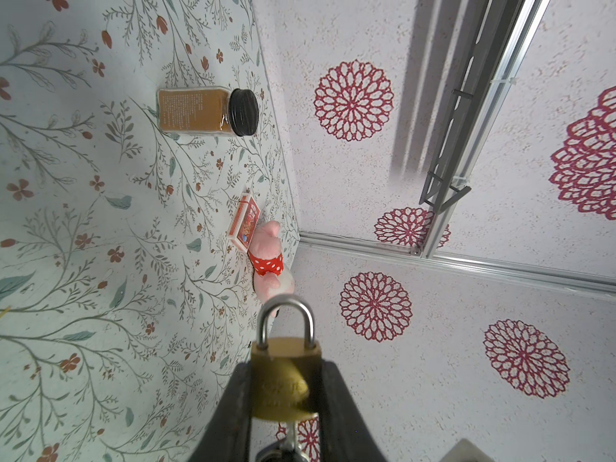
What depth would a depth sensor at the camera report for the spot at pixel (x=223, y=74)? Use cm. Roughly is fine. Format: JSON {"answer_cm": 38}
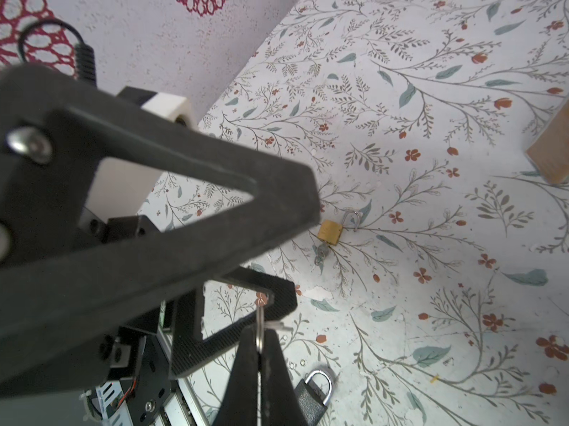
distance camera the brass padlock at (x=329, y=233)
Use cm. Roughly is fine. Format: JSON {"answer_cm": 29}
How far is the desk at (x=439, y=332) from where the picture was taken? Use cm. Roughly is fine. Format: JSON {"answer_cm": 24}
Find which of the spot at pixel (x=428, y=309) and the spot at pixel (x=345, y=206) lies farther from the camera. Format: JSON {"answer": "spot at pixel (x=345, y=206)"}
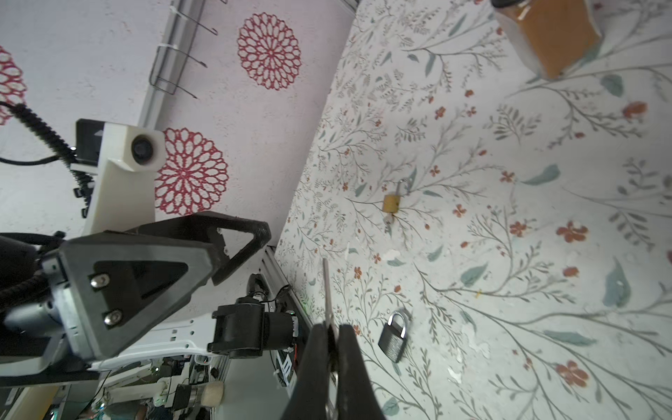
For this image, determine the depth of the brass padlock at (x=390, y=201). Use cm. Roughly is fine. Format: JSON {"answer_cm": 34}
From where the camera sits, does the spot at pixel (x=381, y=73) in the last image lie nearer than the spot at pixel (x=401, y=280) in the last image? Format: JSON {"answer": false}
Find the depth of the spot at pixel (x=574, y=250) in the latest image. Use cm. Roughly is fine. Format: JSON {"answer_cm": 18}
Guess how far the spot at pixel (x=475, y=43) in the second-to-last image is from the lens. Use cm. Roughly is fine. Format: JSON {"answer_cm": 34}
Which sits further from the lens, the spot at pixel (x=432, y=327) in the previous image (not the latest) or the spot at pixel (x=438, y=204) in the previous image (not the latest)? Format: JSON {"answer": "spot at pixel (x=438, y=204) in the previous image (not the latest)"}
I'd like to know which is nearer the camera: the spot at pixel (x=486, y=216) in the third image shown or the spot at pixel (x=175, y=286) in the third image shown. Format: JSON {"answer": "spot at pixel (x=175, y=286) in the third image shown"}
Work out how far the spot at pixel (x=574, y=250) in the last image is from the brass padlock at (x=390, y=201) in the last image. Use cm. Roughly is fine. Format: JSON {"answer_cm": 19}
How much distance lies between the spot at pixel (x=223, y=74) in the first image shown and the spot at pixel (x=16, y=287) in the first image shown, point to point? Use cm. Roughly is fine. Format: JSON {"answer_cm": 35}
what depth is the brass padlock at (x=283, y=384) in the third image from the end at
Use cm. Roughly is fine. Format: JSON {"answer_cm": 8}
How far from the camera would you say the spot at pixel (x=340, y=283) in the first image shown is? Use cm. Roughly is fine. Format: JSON {"answer_cm": 86}
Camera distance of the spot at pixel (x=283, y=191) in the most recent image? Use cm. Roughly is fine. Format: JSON {"answer_cm": 73}
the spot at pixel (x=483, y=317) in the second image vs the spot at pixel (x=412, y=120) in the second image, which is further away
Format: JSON {"answer": "spot at pixel (x=412, y=120) in the second image"}
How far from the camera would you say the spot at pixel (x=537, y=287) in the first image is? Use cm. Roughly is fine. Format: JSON {"answer_cm": 78}
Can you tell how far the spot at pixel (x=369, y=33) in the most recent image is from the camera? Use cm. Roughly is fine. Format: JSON {"answer_cm": 54}
